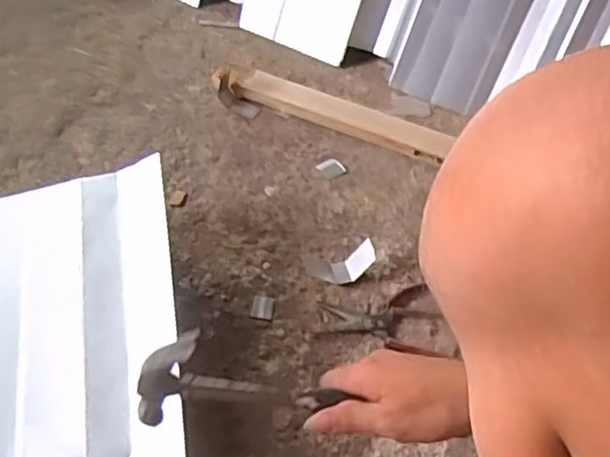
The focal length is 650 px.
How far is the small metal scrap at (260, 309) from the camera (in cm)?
70.8
